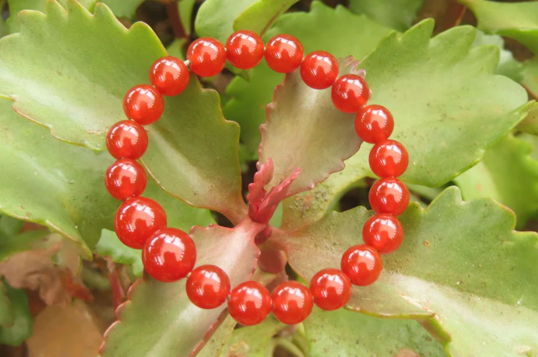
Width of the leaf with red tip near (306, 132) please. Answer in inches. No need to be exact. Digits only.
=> 1
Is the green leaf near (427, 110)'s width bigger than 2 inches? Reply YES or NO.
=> NO.
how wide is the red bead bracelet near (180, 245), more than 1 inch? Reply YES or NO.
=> YES.
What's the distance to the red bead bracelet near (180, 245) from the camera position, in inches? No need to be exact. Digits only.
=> 6
